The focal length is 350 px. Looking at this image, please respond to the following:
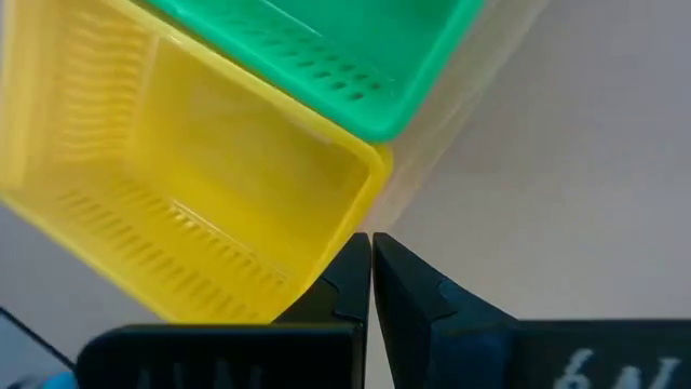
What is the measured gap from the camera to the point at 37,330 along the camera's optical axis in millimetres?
435

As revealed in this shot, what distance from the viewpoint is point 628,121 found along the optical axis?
18.1cm

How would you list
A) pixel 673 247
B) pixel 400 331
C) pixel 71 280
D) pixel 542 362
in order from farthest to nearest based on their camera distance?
pixel 71 280 > pixel 673 247 > pixel 400 331 > pixel 542 362

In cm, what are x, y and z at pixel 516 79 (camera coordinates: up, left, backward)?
(6.4, -9.3, -19.1)

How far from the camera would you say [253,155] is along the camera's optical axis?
20.5 cm

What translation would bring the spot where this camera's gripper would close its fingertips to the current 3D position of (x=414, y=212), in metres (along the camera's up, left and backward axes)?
(0.008, -0.034, -0.123)

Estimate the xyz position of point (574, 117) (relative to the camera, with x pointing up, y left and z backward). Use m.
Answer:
(0.043, -0.124, -0.188)

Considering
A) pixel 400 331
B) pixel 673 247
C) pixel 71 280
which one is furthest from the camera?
pixel 71 280

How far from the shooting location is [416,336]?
0.07 metres

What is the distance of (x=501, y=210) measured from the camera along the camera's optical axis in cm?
21.5

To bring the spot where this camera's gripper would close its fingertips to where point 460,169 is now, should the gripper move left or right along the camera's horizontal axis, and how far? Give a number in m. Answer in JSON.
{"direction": "right", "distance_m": 0.059}

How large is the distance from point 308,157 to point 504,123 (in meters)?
0.11

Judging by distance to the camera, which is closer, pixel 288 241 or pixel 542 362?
pixel 542 362

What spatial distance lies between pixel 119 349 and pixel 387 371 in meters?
0.28

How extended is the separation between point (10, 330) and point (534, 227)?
2.041 ft

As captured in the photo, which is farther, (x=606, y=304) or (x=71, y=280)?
(x=71, y=280)

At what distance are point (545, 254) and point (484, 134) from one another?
84 mm

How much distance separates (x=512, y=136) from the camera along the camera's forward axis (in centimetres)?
20.0

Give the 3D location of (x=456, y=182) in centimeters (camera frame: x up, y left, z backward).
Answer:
(0.9, -6.8, -21.8)

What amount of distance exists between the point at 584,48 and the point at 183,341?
0.718 ft

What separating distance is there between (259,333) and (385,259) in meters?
0.06

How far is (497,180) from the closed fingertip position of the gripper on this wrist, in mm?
131

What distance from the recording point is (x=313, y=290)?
69 mm

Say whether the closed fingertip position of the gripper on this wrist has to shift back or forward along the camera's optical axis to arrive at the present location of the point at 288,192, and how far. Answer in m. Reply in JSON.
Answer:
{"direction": "forward", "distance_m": 0.096}

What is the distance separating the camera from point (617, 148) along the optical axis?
18.6 centimetres

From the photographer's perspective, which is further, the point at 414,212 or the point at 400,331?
the point at 414,212

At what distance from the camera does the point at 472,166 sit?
0.695 ft
